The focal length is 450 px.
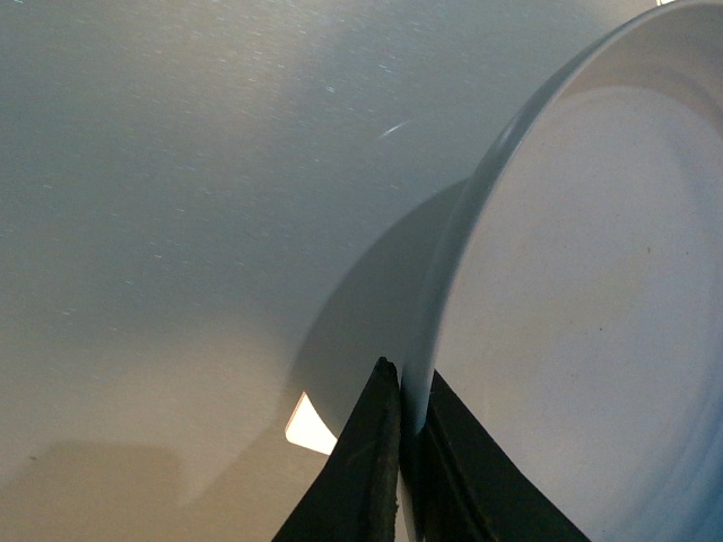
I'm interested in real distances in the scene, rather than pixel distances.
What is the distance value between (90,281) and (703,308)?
20.9cm

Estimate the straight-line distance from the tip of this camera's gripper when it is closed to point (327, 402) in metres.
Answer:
0.044

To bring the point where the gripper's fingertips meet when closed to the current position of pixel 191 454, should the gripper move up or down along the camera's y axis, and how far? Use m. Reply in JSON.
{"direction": "down", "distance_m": 0.029}

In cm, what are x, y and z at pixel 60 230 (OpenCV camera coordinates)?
(-7.6, -1.2, 11.3)

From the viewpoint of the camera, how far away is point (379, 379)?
8.9 centimetres

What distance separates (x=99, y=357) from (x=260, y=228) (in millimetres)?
55

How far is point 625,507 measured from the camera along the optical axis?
0.166 m

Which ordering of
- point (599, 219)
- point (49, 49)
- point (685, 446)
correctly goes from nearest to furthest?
point (49, 49), point (599, 219), point (685, 446)

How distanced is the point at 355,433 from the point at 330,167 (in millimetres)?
82

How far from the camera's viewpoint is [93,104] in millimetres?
113

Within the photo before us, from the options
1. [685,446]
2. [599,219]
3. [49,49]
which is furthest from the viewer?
[685,446]

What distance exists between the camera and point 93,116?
0.113 m

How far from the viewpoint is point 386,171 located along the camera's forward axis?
13.8 centimetres

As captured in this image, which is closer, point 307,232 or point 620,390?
point 307,232

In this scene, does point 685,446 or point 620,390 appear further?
point 685,446

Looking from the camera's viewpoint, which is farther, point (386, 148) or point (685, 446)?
point (685, 446)

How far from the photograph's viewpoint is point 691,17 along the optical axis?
0.110 m

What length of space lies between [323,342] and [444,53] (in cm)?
9.8

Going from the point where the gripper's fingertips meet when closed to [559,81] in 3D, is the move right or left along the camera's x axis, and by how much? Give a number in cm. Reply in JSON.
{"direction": "right", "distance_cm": 3.0}

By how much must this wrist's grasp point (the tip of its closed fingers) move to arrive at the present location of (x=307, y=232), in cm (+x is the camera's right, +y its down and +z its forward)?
(-2.4, -3.5, 3.0)

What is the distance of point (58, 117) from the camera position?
0.111m

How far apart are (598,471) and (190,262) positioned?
0.500 ft

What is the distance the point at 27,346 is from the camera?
0.372ft

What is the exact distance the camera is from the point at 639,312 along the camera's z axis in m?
0.153

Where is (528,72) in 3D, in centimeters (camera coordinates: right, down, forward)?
(5.7, -7.0, 15.3)

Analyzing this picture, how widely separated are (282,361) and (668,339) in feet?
0.457

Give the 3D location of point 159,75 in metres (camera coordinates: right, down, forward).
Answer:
(-0.053, -0.053, 0.117)
